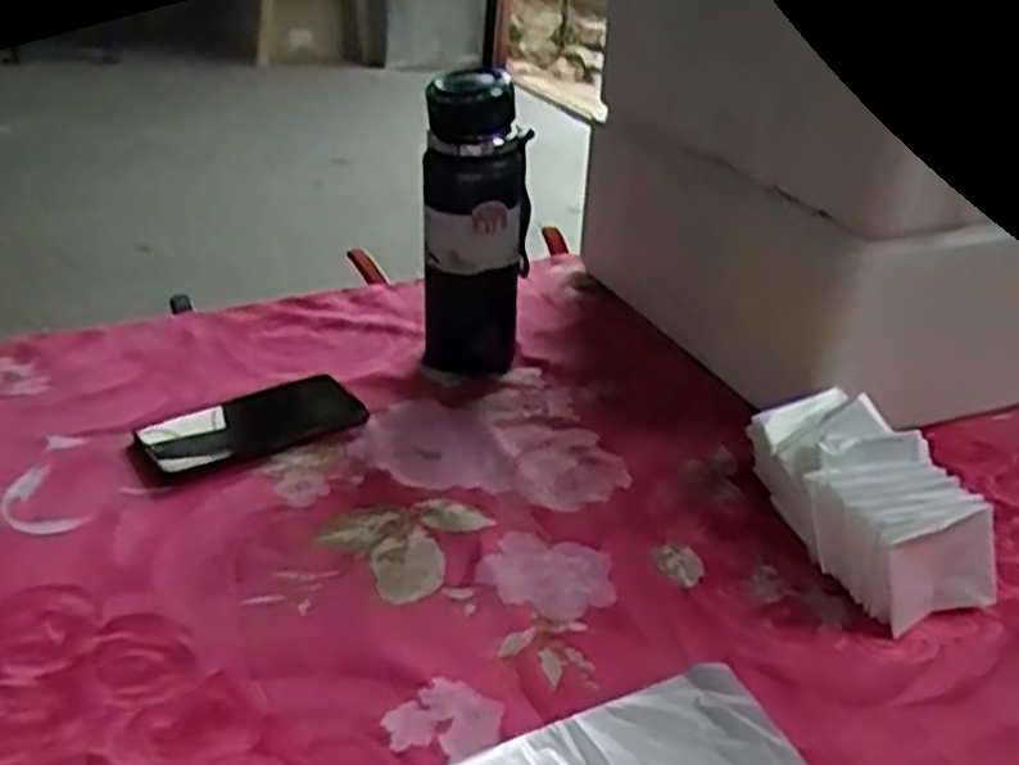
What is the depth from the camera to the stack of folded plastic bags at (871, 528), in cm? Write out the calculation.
Opposite edges: (779, 405), (977, 607)
Physical size across the line of sight ≈ 18.8 cm
Size in pixels = √((977 − 779)² + (607 − 405)²) = 283 px
Focal length ≈ 1000 px
Distance = focal length × physical size ÷ size in pixels = 1000 × 18.8 ÷ 283 = 66.4 cm
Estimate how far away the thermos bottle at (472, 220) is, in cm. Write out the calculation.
Opposite edges: (480, 66), (472, 376)
Physical size across the line of sight ≈ 25.3 cm
Size in pixels = √((480 − 472)² + (376 − 66)²) = 310 px
Distance = focal length × physical size ÷ size in pixels = 1000 × 25.3 ÷ 310 = 81.6 cm
